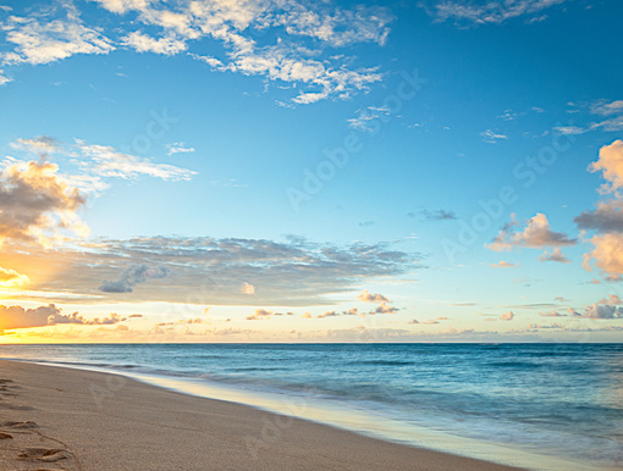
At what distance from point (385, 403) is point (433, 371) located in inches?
558

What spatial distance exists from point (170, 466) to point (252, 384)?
14.0 m

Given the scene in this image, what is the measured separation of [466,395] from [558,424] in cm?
503

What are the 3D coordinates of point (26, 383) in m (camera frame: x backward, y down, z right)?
(-9.97, 3.28, -6.18)

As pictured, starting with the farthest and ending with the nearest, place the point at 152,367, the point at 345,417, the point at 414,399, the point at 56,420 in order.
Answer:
the point at 152,367
the point at 414,399
the point at 345,417
the point at 56,420

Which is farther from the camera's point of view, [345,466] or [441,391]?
[441,391]

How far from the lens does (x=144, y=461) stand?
459 cm

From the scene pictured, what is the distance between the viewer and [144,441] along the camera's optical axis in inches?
219

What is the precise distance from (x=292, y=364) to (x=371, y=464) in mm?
27086

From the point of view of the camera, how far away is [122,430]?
6031 mm

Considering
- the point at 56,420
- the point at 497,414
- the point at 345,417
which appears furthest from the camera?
the point at 497,414

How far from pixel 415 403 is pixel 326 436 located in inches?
276

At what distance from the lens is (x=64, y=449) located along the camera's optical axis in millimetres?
4523

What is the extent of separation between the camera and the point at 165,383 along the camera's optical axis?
53.6 feet

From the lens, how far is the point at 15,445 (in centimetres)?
439

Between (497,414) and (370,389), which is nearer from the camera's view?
(497,414)

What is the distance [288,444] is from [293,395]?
855 cm

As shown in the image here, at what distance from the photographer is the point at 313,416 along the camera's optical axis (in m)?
10.1

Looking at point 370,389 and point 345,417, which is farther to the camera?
point 370,389

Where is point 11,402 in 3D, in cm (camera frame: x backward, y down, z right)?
(-699, 259, -458)

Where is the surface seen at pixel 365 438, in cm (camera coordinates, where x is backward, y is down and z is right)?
(-778, 305, 69)

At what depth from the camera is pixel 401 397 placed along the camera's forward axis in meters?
15.4

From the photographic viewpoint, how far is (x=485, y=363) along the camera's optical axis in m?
34.8
